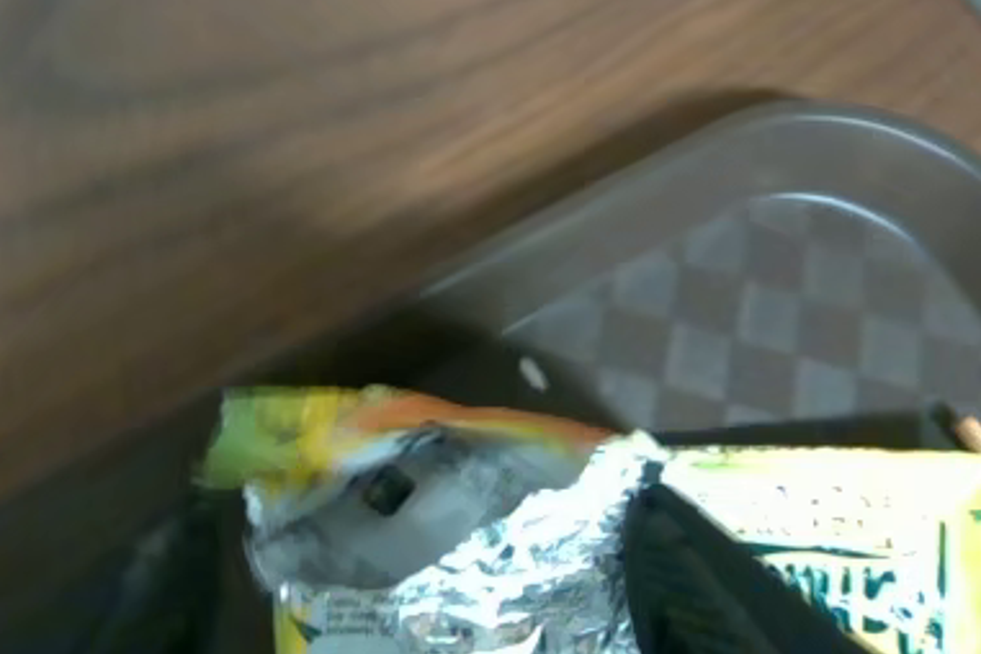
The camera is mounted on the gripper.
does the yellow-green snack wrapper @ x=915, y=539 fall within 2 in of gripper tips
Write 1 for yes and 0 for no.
0
